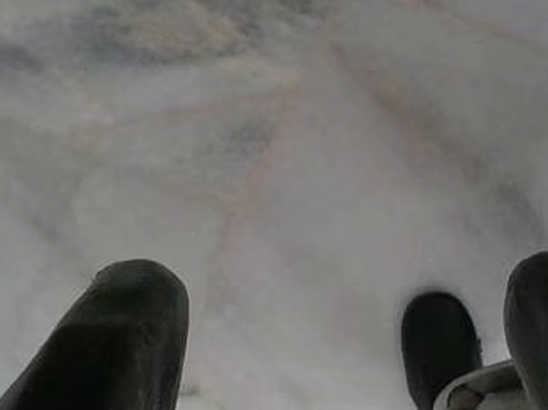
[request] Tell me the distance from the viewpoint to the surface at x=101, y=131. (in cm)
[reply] Roughly 68.3 centimetres.
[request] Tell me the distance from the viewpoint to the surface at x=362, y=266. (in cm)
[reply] Roughly 64.3 centimetres.
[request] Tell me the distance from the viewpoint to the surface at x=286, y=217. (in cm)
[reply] Roughly 65.5 centimetres.
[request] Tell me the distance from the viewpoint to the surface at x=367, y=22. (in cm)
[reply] Roughly 65.2 centimetres.
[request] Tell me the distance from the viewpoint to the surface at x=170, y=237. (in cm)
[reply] Roughly 67.0 centimetres.
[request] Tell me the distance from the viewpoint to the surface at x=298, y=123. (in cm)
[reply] Roughly 65.7 centimetres.
